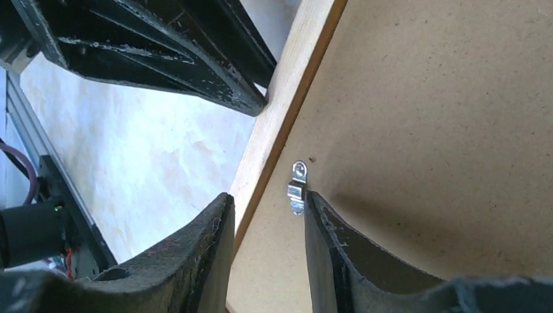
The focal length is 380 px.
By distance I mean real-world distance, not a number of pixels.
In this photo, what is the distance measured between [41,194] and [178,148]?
1.009 feet

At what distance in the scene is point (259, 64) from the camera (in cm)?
15.4

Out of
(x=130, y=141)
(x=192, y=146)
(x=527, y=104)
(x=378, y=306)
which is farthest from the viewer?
(x=130, y=141)

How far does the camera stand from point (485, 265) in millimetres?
114

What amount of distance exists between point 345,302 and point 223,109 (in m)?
0.16

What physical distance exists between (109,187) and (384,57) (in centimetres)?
30.2

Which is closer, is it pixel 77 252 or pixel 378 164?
pixel 378 164

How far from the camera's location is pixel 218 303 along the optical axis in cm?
10.6

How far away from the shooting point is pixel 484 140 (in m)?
0.11

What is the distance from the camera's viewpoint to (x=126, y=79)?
15.6 centimetres

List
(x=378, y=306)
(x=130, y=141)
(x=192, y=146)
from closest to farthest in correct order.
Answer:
(x=378, y=306)
(x=192, y=146)
(x=130, y=141)

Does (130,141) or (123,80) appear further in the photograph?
(130,141)

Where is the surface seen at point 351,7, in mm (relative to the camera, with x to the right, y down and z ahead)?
(26, -53, 134)

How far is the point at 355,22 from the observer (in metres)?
0.13

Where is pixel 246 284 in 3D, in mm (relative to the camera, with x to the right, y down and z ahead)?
(-15, 66, 199)

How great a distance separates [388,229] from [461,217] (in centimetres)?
2.6

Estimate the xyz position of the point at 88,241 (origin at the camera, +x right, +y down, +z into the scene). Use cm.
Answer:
(-19.1, 8.7, 39.0)

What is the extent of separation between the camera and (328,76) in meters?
0.14

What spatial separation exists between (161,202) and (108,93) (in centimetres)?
11.6

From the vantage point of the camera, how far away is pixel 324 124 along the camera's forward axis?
0.15m

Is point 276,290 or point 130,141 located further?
point 130,141

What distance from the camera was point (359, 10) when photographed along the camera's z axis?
0.431 feet

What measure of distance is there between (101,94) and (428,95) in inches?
11.94
